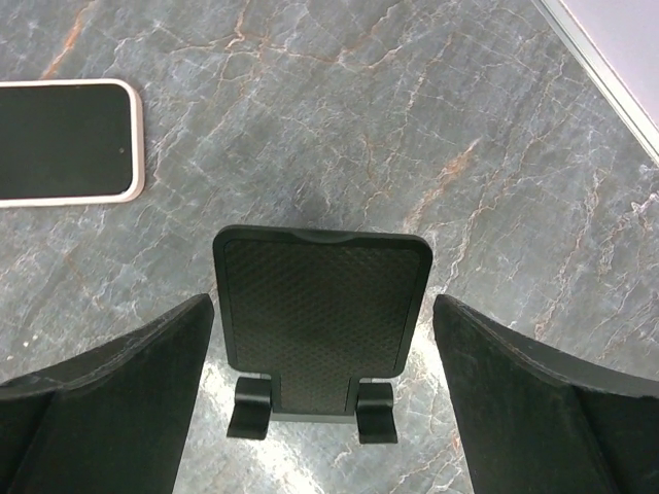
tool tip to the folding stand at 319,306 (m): 0.013
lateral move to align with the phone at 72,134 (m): 0.154 left
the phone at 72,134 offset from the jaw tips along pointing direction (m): 0.133
